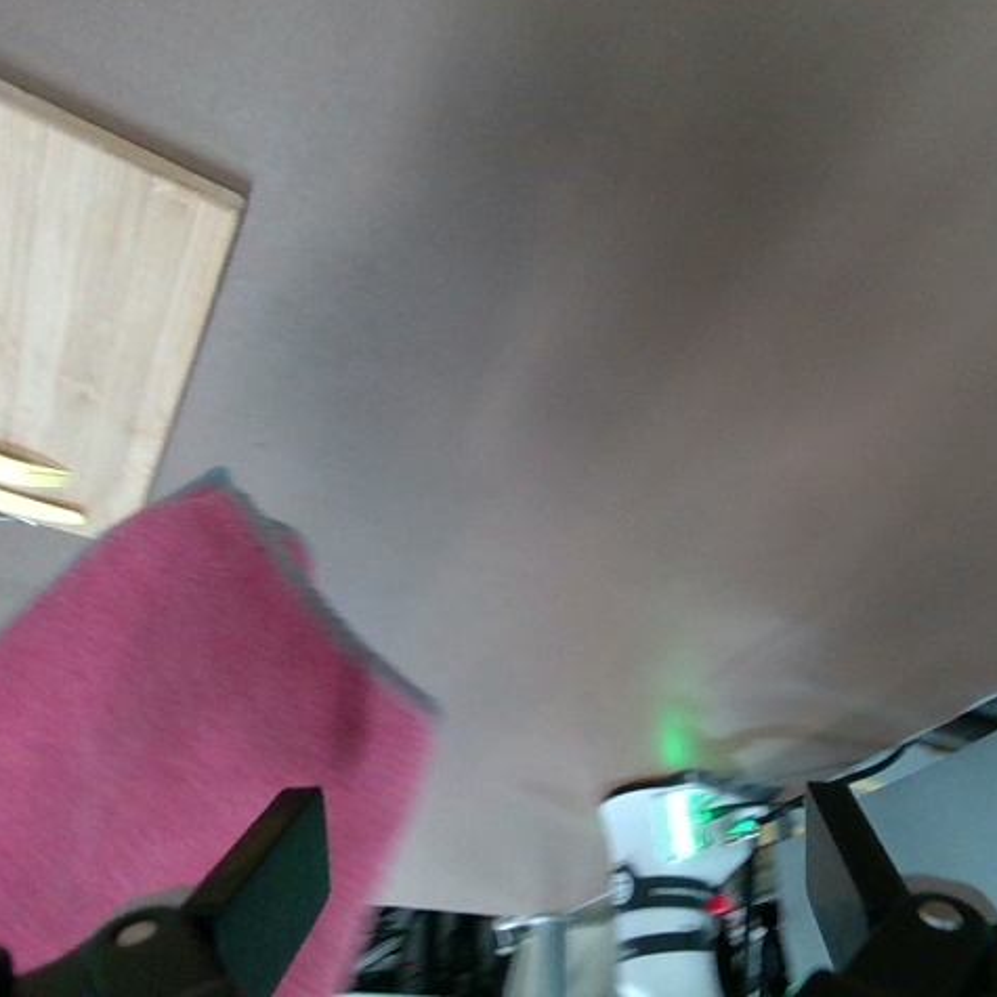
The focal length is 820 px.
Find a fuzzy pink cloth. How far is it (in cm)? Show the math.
Pixel: (181, 681)
Edges: (173, 885), (211, 478)
Size in the image = sqrt((211 - 173)**2 + (885 - 478)**2) = 409 px
Physical size ~ 11.0 cm
Distance from the camera = focal length * physical size / size in the image = 820 * 11.0 / 409 = 22.1 cm
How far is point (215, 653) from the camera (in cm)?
20.9
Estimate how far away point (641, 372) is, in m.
0.52
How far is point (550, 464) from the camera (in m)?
0.58
